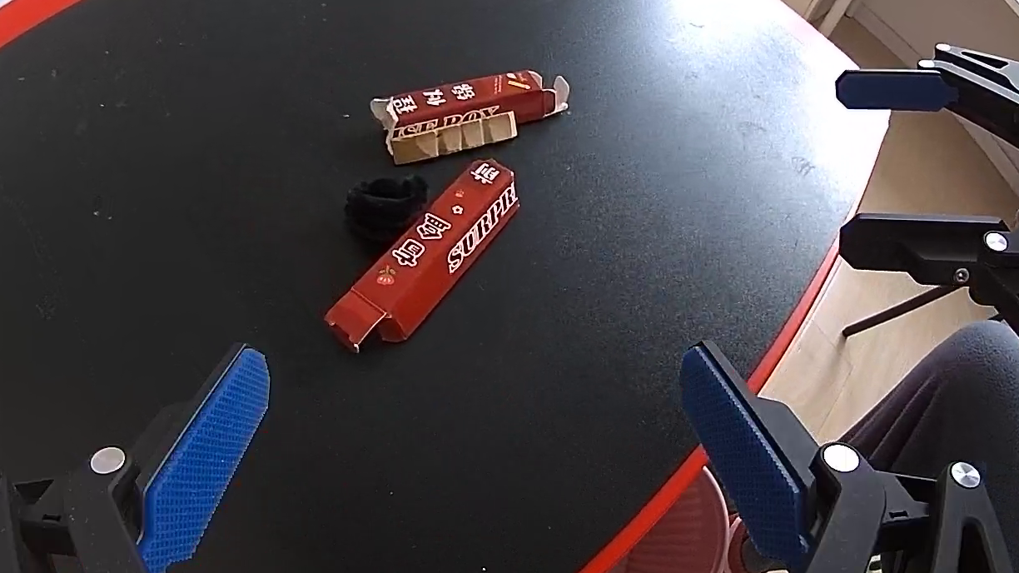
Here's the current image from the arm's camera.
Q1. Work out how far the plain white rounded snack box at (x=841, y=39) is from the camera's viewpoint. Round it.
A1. I'd need a view that shows the plain white rounded snack box, and this one doesn't.

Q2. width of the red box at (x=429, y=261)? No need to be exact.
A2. The breadth of the red box at (x=429, y=261) is about 27mm.

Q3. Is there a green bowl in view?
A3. no

